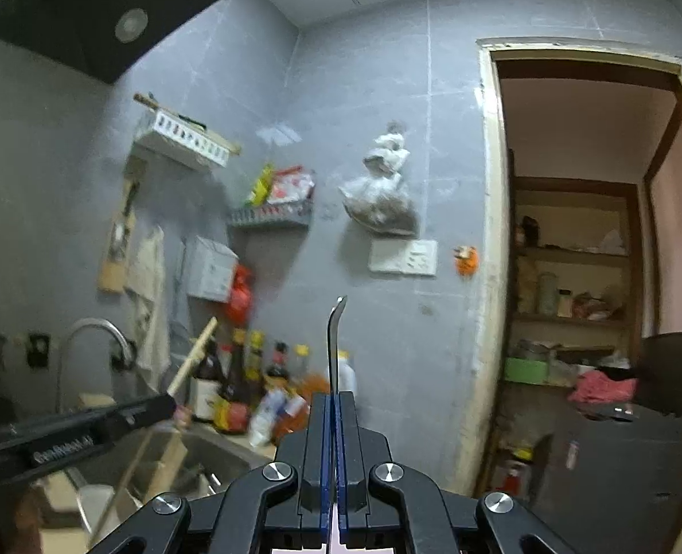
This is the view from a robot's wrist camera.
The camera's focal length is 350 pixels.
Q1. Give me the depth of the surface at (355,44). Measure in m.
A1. 1.131 m.

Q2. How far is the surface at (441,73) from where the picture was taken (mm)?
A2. 935 mm.

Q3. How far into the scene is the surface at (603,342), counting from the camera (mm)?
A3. 1574 mm.

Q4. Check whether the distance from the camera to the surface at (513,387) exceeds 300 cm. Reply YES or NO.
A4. NO.

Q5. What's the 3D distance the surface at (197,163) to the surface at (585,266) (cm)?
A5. 205.3 cm.

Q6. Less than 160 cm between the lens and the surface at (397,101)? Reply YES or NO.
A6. YES.

